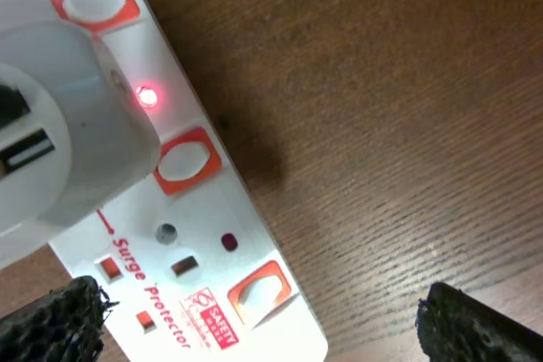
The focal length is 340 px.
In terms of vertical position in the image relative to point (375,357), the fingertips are further up.
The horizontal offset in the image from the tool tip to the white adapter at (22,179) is 5 centimeters to the left.
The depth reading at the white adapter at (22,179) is 7 centimeters.
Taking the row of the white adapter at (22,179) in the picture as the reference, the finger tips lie below it.
